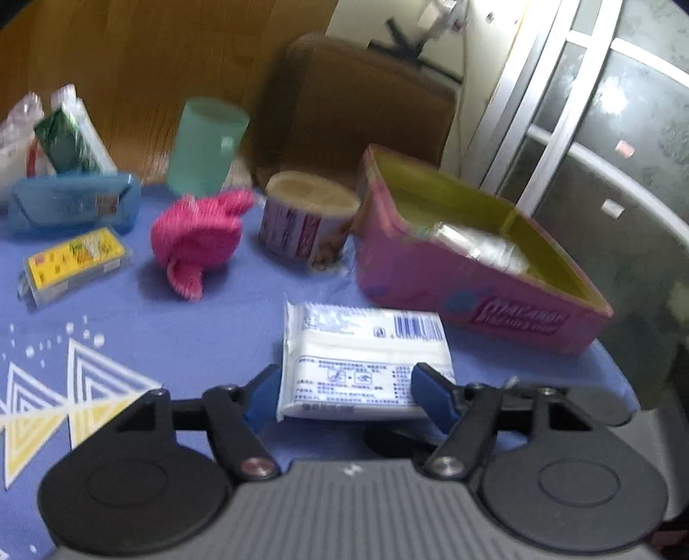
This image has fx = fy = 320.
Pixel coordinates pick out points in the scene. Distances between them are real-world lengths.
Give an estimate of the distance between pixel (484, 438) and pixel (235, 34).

Approx. 18.5 in.

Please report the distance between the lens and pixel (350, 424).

Approx. 6.6 in.

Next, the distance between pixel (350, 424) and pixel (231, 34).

Approx. 17.8 in.

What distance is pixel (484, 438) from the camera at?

Approx. 2.7 in.

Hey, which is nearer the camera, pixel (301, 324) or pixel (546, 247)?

Pixel (301, 324).

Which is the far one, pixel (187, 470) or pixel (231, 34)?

Pixel (231, 34).

